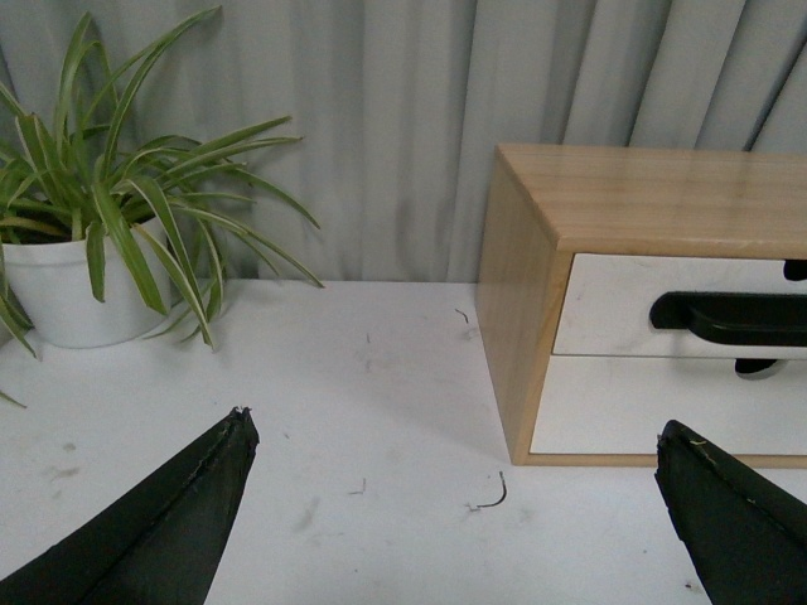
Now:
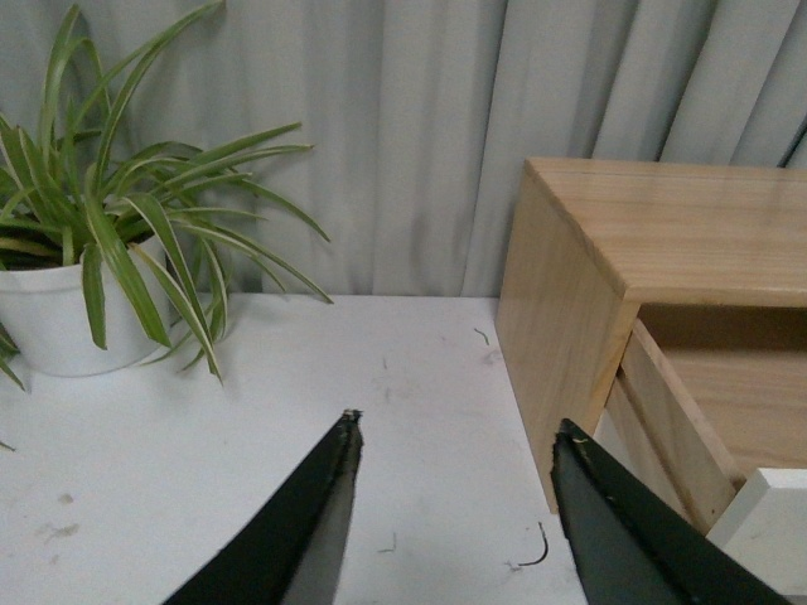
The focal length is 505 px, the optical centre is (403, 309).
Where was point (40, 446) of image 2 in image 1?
[49, 405]
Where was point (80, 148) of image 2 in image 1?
[90, 142]
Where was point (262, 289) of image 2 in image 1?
[258, 275]
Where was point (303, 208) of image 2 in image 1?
[294, 197]
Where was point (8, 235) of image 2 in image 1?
[22, 214]
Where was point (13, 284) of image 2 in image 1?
[26, 256]
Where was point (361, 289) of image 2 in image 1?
[351, 275]
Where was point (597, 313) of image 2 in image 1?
[540, 268]
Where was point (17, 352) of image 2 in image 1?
[31, 327]
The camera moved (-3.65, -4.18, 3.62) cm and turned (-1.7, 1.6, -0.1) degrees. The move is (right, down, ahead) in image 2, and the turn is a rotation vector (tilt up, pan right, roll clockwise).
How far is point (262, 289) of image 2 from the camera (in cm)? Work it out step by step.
Same point in image 1: (258, 275)
Lens distortion: small
With the camera's turn undone = (258, 275) rotated by (1.7, -1.6, 0.1) degrees = (242, 259)
Shift in y = 259 − 289 = -30 px
Pixels from centre = 259 − 309 = -50 px
Depth = (focal length × move down − pixels from centre × move ahead) / shift = (505 × (-4.18) − (-50) × 3.62) / (-30) = (-2110.9 − (-181)) / (-30) = -1929.9 / (-30) = 64.3 cm
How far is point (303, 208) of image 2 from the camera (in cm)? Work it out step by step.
Same point in image 1: (294, 197)
Lens distortion: small
With the camera's turn undone = (294, 197) rotated by (1.7, -1.6, 0.1) degrees = (279, 180)
Shift in y = 180 − 208 = -28 px
Pixels from centre = 180 − 309 = -129 px
Depth = (focal length × move down − pixels from centre × move ahead) / shift = (505 × (-4.18) − (-129) × 3.62) / (-28) = (-2110.9 − (-466.98)) / (-28) = -1643.92 / (-28) = 58.7 cm
